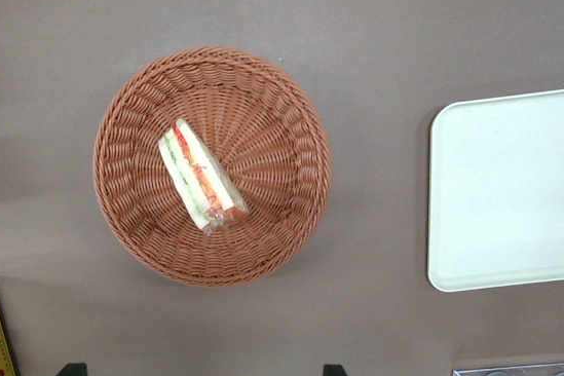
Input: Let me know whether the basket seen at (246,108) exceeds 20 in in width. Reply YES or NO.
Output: NO
